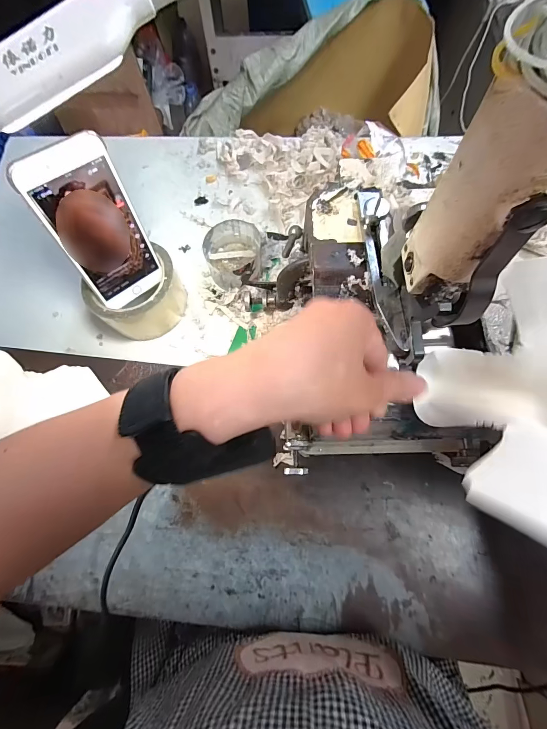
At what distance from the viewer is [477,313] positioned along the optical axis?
170 millimetres

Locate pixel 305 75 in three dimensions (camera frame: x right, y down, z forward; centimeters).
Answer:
(8.8, -78.5, 90.2)

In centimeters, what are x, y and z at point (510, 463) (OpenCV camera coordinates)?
(13.1, 5.5, 18.3)

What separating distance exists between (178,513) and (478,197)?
0.359 metres

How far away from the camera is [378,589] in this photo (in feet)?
1.072

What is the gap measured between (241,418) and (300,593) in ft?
0.887

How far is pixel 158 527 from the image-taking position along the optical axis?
1.135ft

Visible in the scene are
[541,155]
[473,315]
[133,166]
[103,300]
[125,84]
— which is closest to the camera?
[541,155]

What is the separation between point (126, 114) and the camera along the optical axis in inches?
52.29

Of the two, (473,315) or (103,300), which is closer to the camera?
(473,315)

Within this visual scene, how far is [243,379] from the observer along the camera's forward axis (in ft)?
0.500

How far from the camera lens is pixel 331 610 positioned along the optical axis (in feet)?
1.057

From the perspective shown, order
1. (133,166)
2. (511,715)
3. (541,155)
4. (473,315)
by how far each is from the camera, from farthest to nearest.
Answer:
(511,715), (133,166), (473,315), (541,155)

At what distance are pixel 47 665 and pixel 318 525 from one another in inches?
34.68

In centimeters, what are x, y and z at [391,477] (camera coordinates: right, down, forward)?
(12.6, 12.2, 35.7)

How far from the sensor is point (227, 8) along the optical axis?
1.380m

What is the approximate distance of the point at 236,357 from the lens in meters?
0.165

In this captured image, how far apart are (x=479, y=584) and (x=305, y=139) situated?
0.579m

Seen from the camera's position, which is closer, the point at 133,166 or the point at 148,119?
the point at 133,166

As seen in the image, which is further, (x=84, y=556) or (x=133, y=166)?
(x=133, y=166)

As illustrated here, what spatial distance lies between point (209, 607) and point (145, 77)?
65.26 inches

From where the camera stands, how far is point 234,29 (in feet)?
4.727

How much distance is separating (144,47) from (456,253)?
67.10 inches
